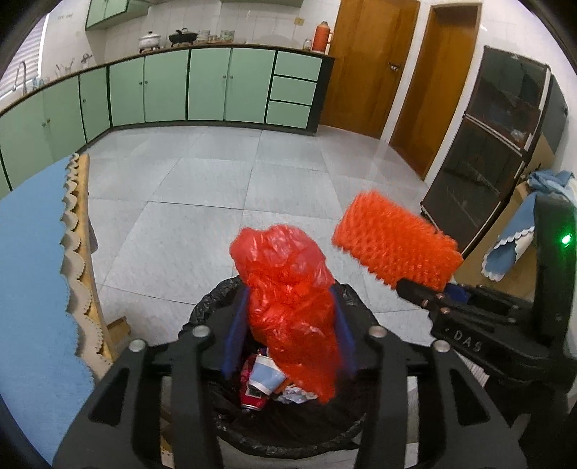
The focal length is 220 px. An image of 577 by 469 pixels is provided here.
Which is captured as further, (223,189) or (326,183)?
(326,183)

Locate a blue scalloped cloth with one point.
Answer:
(32, 289)

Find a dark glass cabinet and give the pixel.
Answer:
(487,162)

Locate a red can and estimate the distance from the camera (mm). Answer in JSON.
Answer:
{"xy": [252, 397], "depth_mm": 381}

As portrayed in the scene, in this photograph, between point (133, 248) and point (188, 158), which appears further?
point (188, 158)

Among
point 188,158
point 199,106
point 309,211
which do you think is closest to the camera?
point 309,211

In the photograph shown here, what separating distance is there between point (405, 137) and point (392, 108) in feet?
1.241

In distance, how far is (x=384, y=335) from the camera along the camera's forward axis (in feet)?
0.257

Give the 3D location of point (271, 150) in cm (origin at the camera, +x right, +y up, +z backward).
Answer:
(-13.4, 60.6, -147.8)

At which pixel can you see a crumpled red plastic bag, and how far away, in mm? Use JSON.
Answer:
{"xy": [289, 299], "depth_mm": 117}

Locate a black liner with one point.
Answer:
[289, 444]

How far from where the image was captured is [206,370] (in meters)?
0.064

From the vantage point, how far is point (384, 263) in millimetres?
165

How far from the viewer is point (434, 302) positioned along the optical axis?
122 millimetres

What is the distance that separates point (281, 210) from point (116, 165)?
1.200 metres

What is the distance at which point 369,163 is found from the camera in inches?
66.03

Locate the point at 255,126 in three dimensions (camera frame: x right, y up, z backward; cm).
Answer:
(-30.8, 96.9, -174.9)

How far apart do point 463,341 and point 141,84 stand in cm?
235.5

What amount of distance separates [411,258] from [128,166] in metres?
1.563

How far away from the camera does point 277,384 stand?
360 mm

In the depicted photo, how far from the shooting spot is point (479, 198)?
809mm

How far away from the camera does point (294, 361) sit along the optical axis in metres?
0.116
